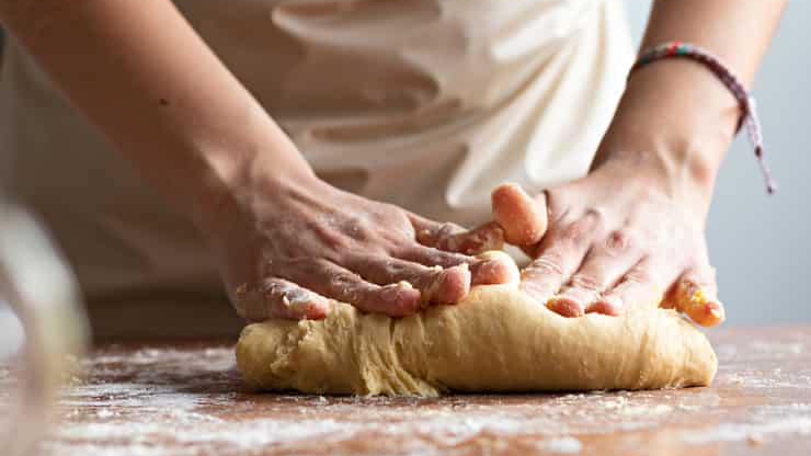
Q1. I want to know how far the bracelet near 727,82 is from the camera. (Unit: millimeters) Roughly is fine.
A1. 953 millimeters

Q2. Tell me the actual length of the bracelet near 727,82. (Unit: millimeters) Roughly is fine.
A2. 93 millimeters

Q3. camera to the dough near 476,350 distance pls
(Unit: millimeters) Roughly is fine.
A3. 789 millimeters

